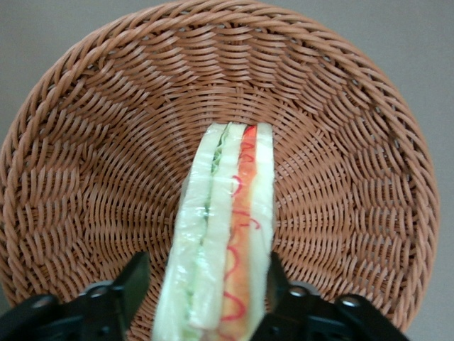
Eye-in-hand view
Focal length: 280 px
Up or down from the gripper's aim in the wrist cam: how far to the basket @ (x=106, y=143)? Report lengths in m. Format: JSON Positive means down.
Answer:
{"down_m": -0.067}
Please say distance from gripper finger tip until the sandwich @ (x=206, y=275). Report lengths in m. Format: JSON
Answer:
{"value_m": 0.042}
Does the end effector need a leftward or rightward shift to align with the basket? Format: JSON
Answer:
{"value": "left"}
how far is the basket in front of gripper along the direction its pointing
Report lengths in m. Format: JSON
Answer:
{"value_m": 0.068}
